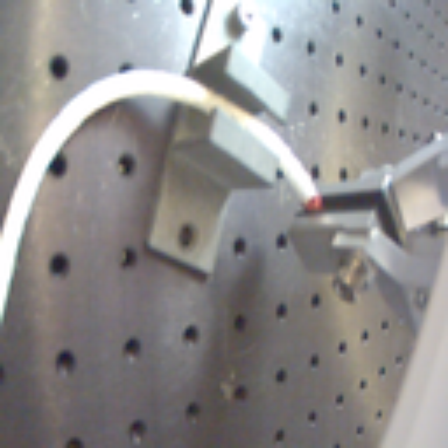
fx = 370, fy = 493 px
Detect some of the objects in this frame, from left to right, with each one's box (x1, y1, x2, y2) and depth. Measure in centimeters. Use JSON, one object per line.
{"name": "gray metal bracket", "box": [147, 108, 276, 273], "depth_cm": 12.7}
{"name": "gray metal bracket", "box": [189, 0, 290, 122], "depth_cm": 14.9}

